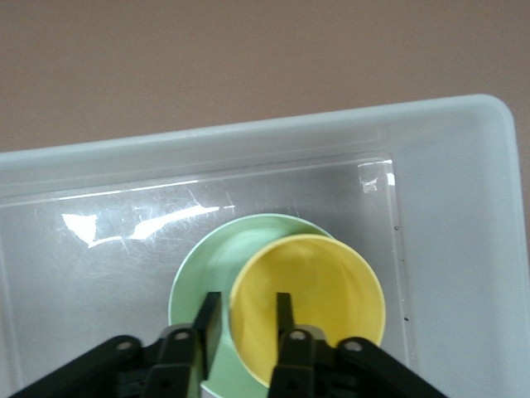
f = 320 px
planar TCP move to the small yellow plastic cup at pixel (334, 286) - 2 inches right, then 0 inches up
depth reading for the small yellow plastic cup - 8 inches
